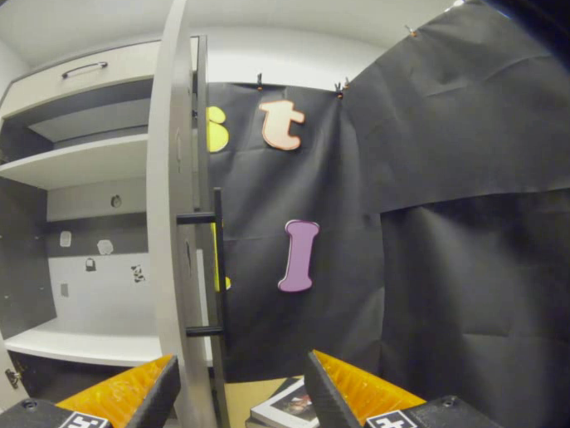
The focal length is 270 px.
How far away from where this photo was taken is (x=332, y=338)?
3.257 feet

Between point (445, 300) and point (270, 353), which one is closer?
point (445, 300)

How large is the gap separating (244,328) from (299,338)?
23.9cm

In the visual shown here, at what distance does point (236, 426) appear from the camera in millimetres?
509

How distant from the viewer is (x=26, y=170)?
384mm

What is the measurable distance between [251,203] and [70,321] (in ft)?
2.589

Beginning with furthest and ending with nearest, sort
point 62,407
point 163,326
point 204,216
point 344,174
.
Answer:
point 344,174, point 204,216, point 163,326, point 62,407

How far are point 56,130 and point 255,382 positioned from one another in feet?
3.922

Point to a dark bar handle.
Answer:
(220, 267)

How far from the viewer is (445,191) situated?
65.8 cm

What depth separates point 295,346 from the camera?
0.955 metres

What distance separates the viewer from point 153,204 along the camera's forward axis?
0.515 ft

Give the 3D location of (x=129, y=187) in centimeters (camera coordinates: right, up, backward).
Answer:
(-42.5, 9.9, -64.3)

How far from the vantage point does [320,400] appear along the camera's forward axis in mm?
98

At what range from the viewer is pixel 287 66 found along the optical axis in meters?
1.185

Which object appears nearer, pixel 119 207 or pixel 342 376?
pixel 342 376

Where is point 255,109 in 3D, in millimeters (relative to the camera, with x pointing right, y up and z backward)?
(-108, 516, -1065)

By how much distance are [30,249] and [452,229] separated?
1.183m
